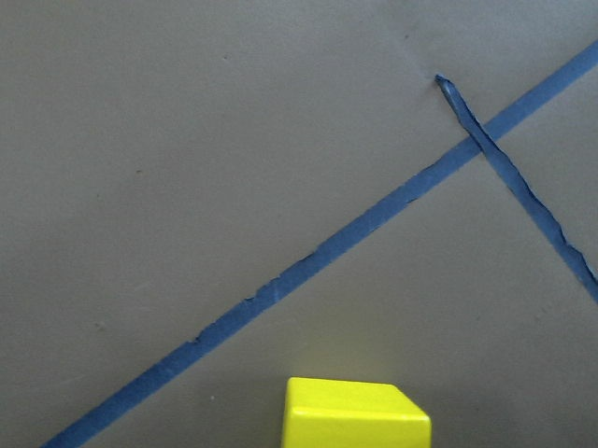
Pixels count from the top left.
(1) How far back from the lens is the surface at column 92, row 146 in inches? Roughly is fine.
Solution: 8 inches
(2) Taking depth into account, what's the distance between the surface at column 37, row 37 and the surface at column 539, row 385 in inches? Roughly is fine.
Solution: 11 inches
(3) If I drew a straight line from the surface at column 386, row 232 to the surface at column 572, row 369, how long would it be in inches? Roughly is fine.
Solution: 4 inches
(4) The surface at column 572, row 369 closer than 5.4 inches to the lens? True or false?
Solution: False
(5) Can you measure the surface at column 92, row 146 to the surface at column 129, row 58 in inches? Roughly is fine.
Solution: 2 inches
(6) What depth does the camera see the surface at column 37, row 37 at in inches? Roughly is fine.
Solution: 8 inches
